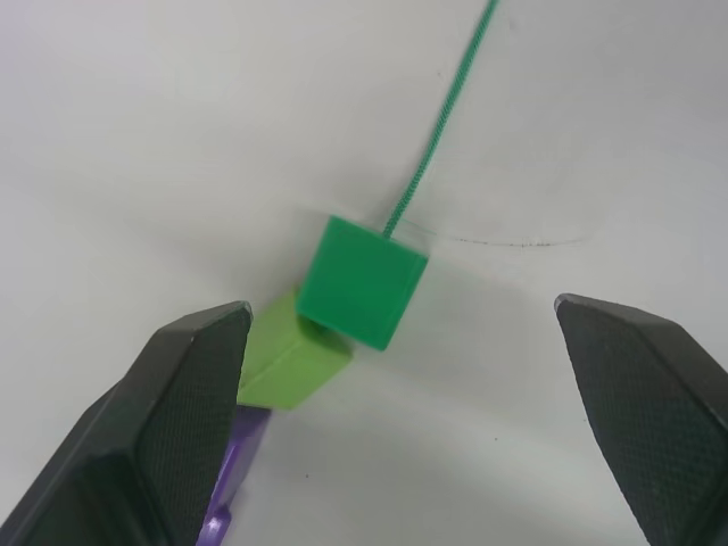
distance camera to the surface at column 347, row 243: 0.12 m
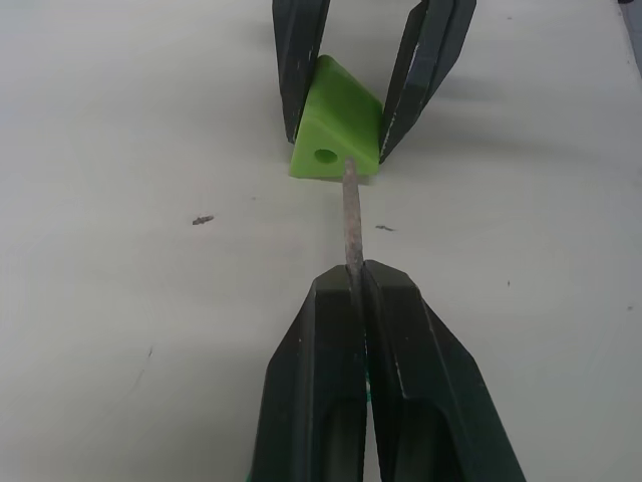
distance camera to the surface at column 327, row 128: 0.13 m
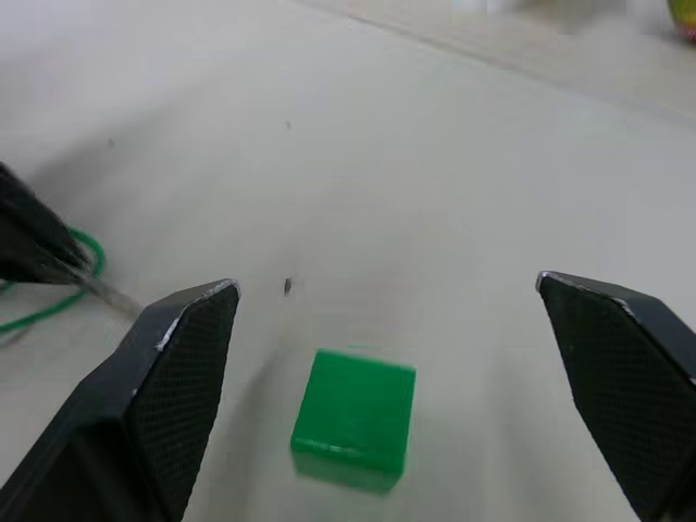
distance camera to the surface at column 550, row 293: 0.10 m
